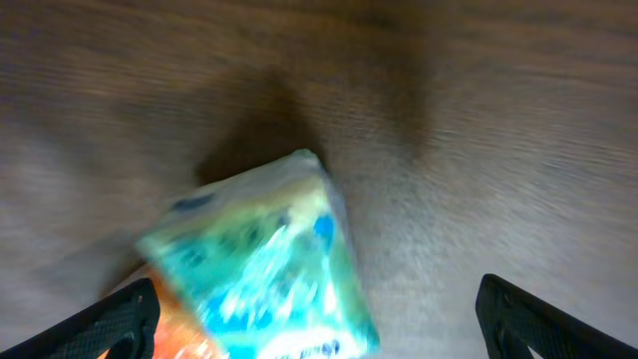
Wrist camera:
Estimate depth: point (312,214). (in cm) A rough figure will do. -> 8
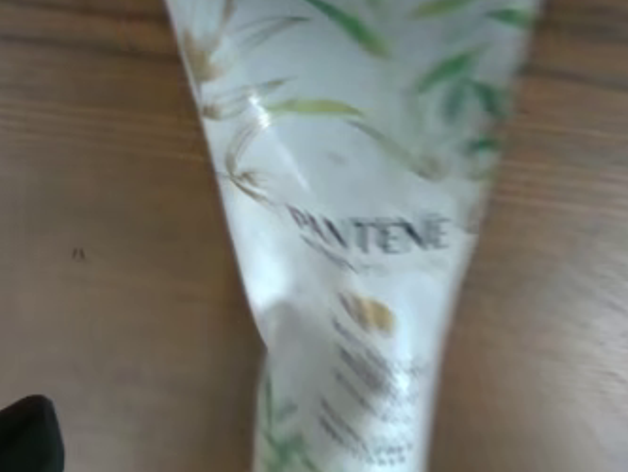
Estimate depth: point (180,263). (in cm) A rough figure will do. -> 16
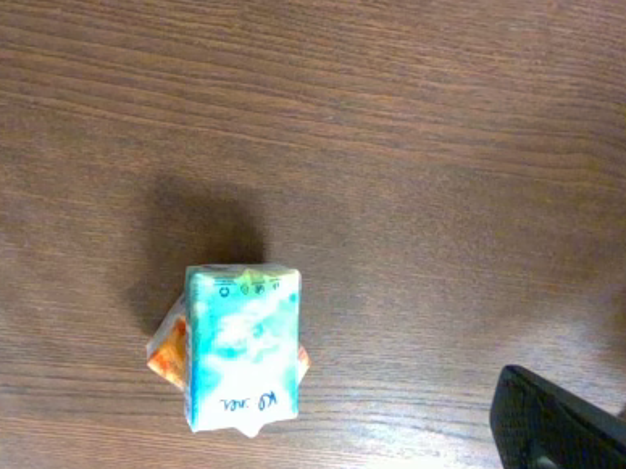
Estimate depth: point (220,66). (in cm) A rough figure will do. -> 25
